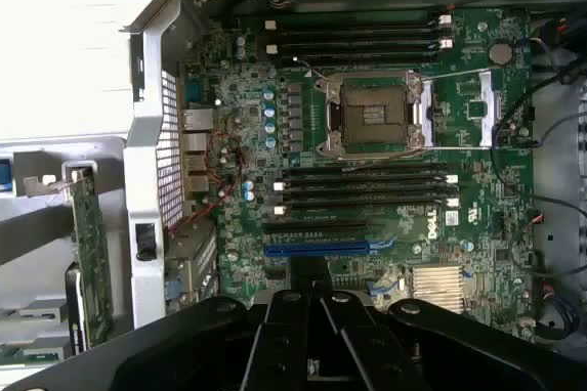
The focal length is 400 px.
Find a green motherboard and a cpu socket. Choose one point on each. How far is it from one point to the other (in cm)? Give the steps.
Green motherboard: at (410, 216), depth: about 36.5 cm
Cpu socket: at (375, 109), depth: about 35.4 cm
Gap in the image plane: about 10.2 cm
Depth gap = 36.5 - 35.4 = 1.1 cm
Distance = sqrt(gap in the image plane^2 + depth gap^2) = sqrt(10.2^2 + 1.1^2) = 10.3 cm
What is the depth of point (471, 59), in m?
0.360
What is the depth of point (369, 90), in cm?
35.4
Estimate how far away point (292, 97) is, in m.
0.359
